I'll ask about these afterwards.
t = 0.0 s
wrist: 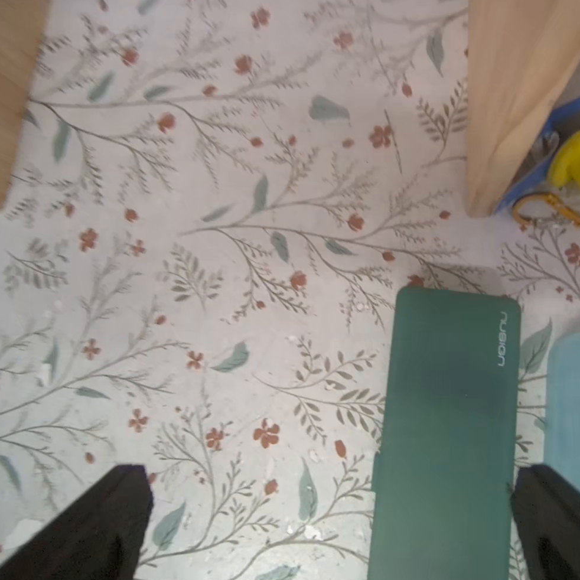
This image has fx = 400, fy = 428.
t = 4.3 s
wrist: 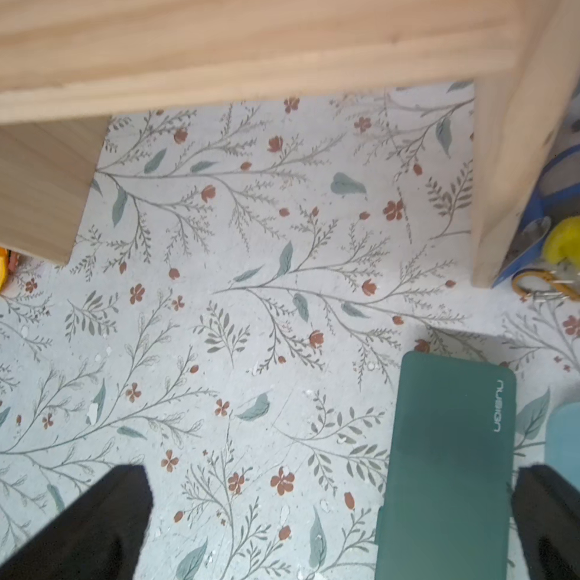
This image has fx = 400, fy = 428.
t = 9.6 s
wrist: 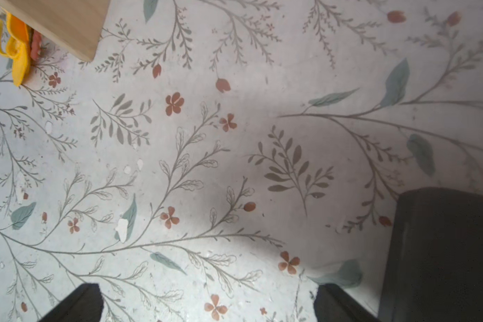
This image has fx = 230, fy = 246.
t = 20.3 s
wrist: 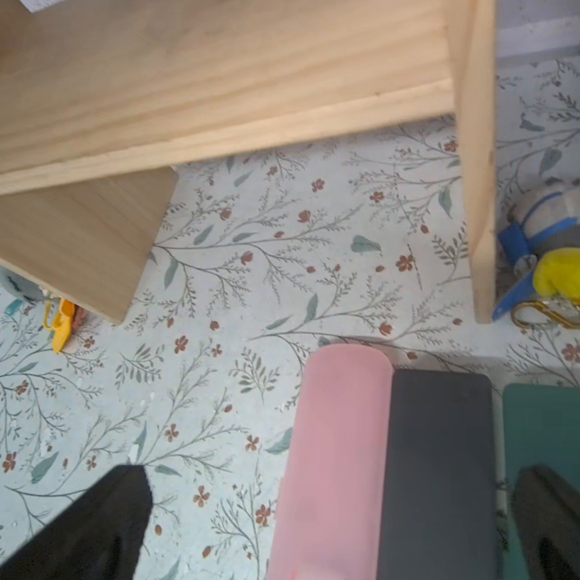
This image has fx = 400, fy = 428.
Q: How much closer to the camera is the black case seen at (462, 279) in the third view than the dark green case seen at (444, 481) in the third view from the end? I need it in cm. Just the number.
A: 12.3
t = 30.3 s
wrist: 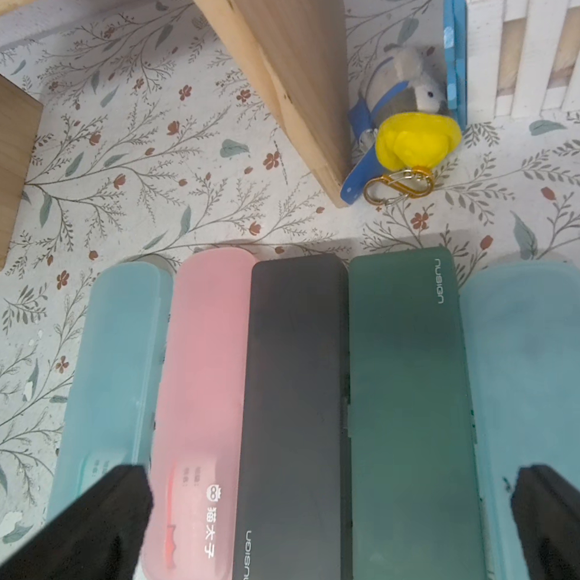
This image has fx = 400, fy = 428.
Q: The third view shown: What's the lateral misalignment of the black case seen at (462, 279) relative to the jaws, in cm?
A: right: 11.2
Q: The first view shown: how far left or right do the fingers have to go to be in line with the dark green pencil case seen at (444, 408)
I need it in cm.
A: right: 5.9
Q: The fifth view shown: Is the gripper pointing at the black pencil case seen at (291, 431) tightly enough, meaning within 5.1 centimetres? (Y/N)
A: N.
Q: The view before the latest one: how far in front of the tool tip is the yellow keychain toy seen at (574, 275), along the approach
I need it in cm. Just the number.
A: 17.3
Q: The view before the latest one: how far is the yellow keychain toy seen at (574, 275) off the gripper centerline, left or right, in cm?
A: right: 16.1
